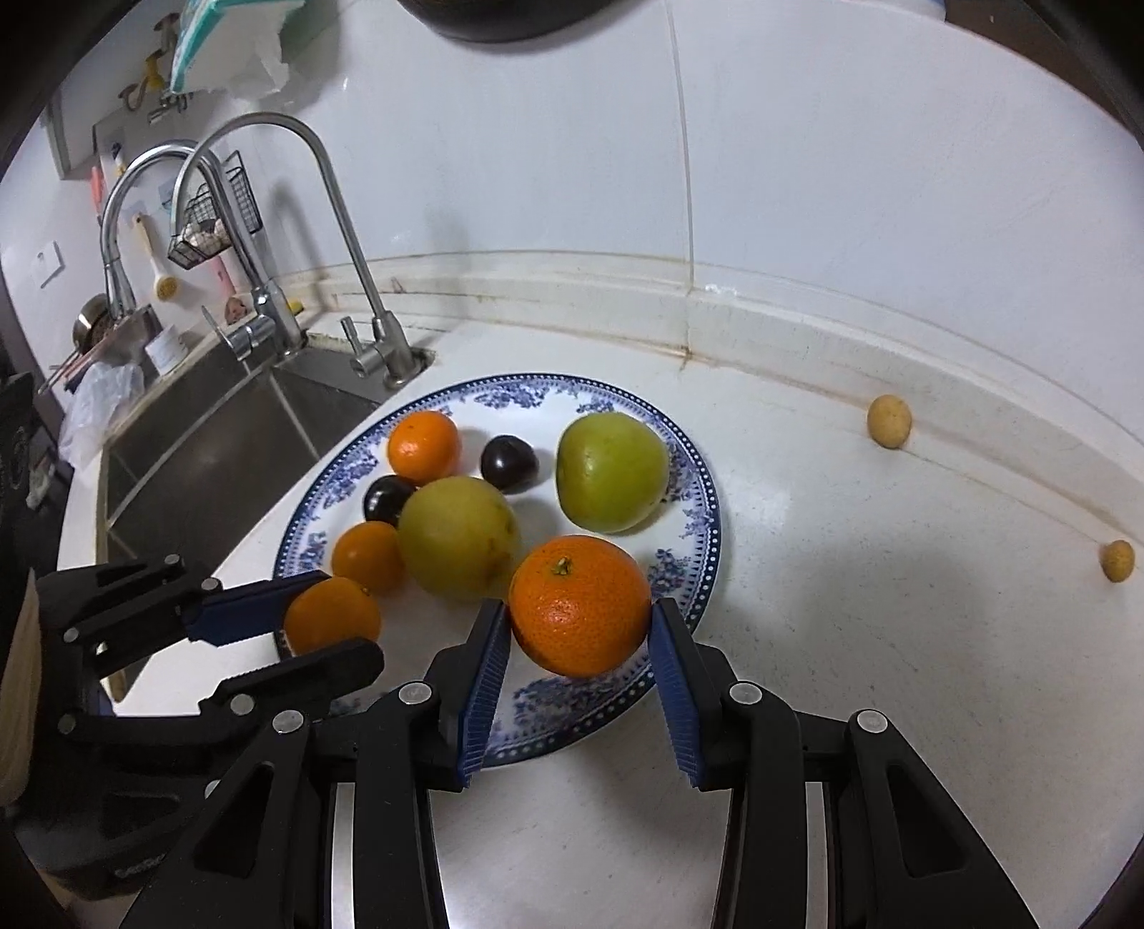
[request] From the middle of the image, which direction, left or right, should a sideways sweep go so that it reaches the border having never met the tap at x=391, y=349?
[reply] right
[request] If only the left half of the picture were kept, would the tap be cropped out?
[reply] no
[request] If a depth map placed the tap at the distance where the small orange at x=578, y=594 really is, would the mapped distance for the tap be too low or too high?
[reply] too low
